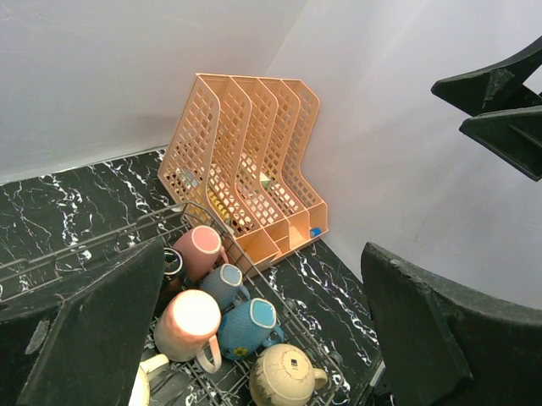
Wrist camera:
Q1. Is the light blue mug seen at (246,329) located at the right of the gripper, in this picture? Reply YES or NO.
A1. NO.

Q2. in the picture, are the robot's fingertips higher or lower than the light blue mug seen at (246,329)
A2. Higher.

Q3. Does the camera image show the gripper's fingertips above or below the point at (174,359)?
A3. Above.

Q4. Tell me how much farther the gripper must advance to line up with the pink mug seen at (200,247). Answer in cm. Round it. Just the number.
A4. 22

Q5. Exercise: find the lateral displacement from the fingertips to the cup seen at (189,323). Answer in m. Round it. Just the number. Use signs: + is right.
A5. -0.11

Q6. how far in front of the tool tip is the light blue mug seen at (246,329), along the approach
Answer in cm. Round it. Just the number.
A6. 11

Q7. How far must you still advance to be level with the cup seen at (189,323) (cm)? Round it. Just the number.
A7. 10

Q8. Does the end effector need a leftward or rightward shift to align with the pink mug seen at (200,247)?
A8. left

